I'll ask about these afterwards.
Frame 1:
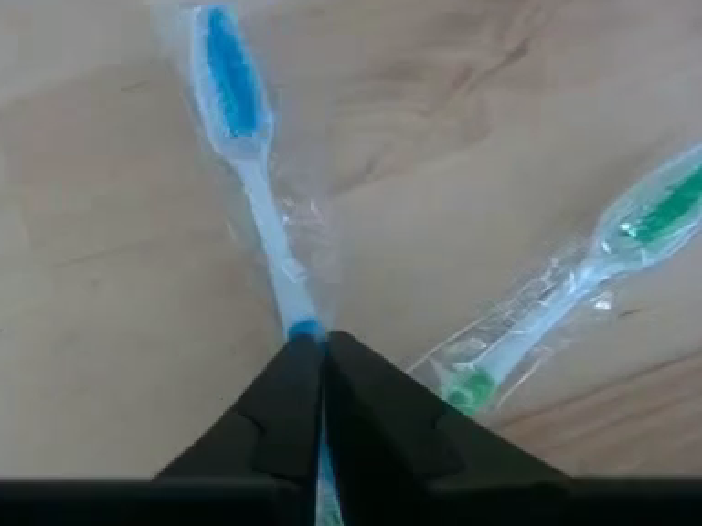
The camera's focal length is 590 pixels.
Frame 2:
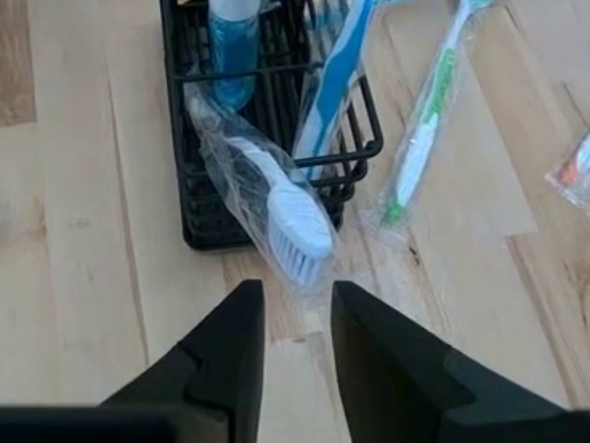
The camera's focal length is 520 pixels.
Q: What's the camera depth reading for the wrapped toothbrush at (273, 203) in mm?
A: Estimated at 144 millimetres.
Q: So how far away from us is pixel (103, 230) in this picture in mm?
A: Roughly 268 millimetres.
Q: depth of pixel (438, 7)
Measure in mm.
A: It's 341 millimetres away.
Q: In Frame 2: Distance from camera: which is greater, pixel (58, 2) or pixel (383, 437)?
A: Pixel (58, 2) is the farther one.
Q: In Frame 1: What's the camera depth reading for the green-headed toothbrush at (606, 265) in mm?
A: Around 136 millimetres.
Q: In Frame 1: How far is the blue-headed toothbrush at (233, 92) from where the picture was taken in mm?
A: Somewhere near 123 millimetres.
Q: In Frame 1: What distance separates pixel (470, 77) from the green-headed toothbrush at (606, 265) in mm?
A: Roughly 50 millimetres in a straight line.
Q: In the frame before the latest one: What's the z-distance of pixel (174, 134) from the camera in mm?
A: It's 121 millimetres away.
